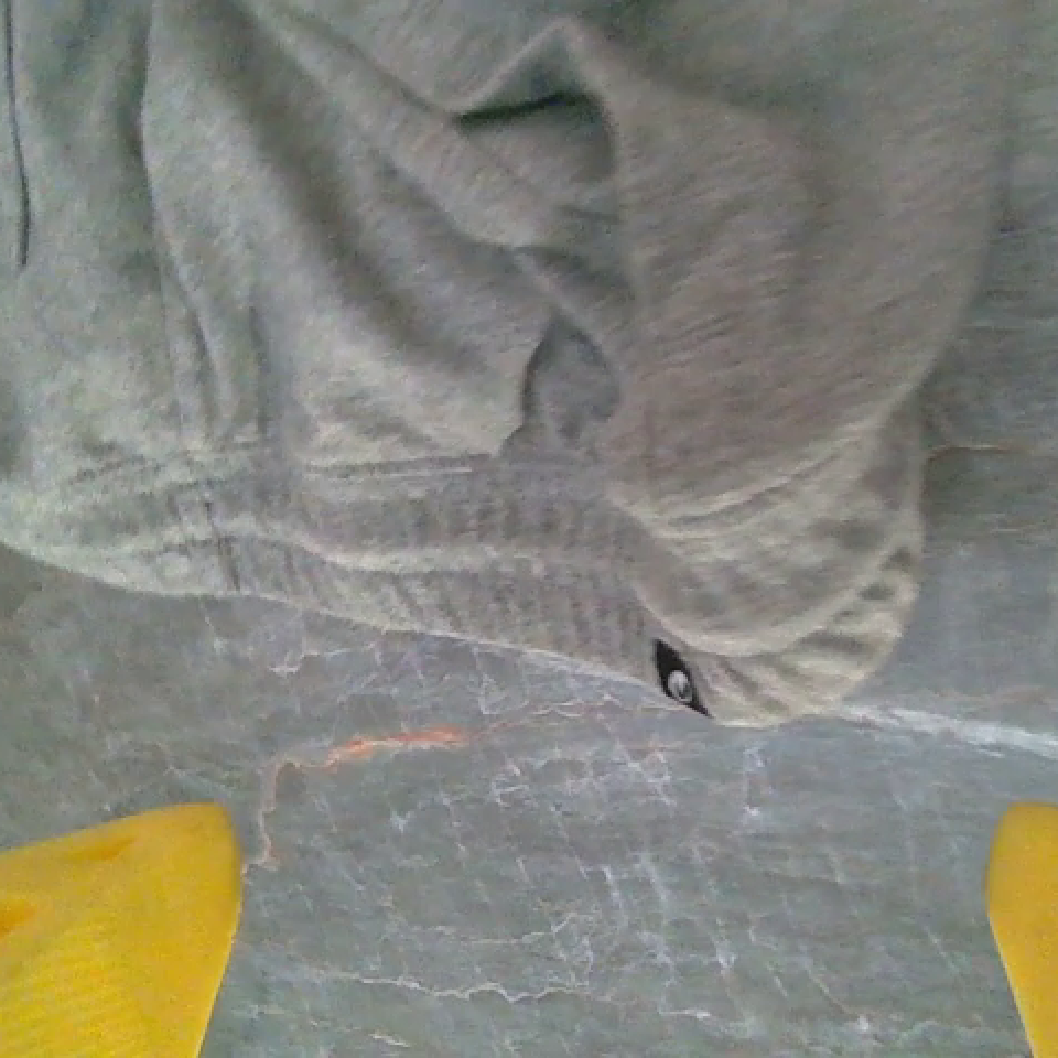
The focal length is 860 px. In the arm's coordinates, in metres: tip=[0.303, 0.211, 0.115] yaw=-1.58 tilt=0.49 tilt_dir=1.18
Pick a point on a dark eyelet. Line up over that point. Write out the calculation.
Dark eyelet: at (677, 684)
Where the gripper would land: (761, 655)
Gap right in the image: about -0.021 m
Gap up in the image: about -0.017 m
Image right, in the arm's axes = (cos(yaw), sin(yaw)) = (cos(-1.58), sin(-1.58)) = (-0.009, -1.000)
Image up, in the arm's axes = (-sin(yaw), cos(yaw)) = (1.000, -0.009)
Move = gap right * image right + gap up * image up = -0.021 * (-0.009, -1.000) + (-0.017) * (1.000, -0.009) = (-0.017, 0.021) m
New position = tip + move = (0.303, 0.211) + (-0.017, 0.021) = (0.286, 0.232) m
Distance to move = sqrt((-0.017)^2 + 0.021^2) = 0.027 m
Lined up before moving (within 0.02 m)? 0.027 >= 0.02, so no
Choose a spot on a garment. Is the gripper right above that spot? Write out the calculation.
Garment: at (521, 325)
Where the gripper would land: (761, 655)
Gap right in the image: about -0.061 m
Gap up in the image: about 0.049 m
Image right, in the arm's axes = (cos(yaw), sin(yaw)) = (cos(-1.58), sin(-1.58)) = (-0.009, -1.000)
Image up, in the arm's axes = (-sin(yaw), cos(yaw)) = (1.000, -0.009)
Move = gap right * image right + gap up * image up = -0.061 * (-0.009, -1.000) + 0.049 * (1.000, -0.009) = (0.050, 0.061) m
New position = tip + move = (0.303, 0.211) + (0.050, 0.061) = (0.353, 0.272) m
Distance to move = sqrt(0.050^2 + 0.061^2) = 0.079 m
Lined up (within 0.02 m)? 0.079 >= 0.02, so no
